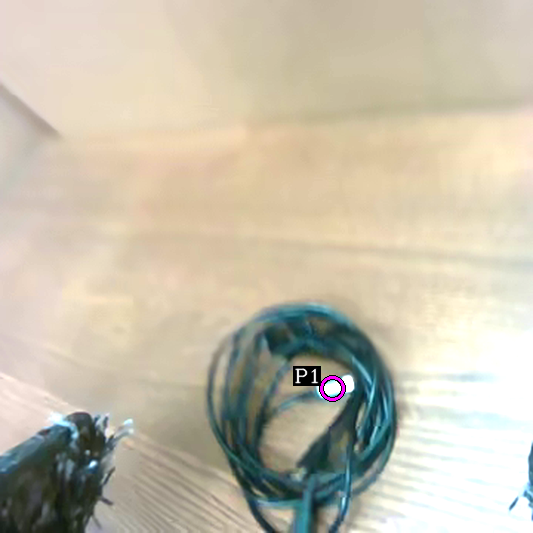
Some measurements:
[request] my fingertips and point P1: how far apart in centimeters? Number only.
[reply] 28.1
